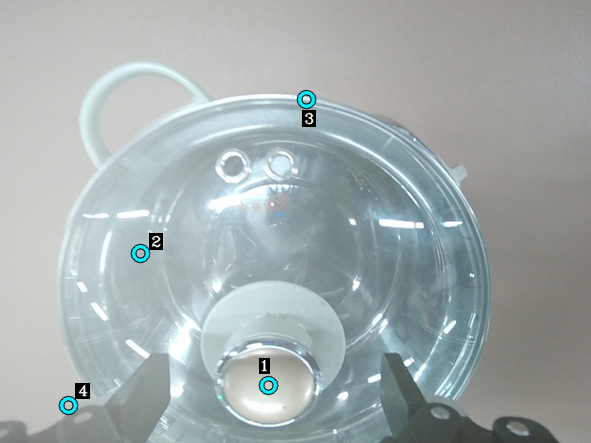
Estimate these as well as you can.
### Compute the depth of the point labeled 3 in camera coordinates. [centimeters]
17.0 centimetres

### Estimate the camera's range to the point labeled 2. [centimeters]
21.8 centimetres

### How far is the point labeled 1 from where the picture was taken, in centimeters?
14.4 centimetres

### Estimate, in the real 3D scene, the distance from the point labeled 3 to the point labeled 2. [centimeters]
13.5 centimetres

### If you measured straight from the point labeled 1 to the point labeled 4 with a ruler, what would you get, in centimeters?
33.5 centimetres

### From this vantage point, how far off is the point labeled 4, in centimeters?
36.3 centimetres

